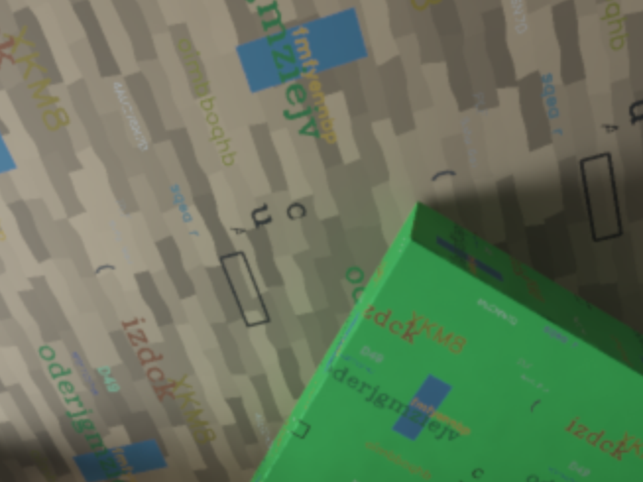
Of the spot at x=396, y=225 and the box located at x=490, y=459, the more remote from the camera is the spot at x=396, y=225.
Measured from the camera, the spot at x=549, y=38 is 24.6 centimeters away.
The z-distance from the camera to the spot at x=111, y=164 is 29.4 centimeters.
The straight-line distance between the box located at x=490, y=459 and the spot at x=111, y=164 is 20.3 centimeters.
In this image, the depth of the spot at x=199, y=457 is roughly 33.0 centimeters.
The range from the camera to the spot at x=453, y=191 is 26.8 centimeters.
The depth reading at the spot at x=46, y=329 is 32.4 centimeters.
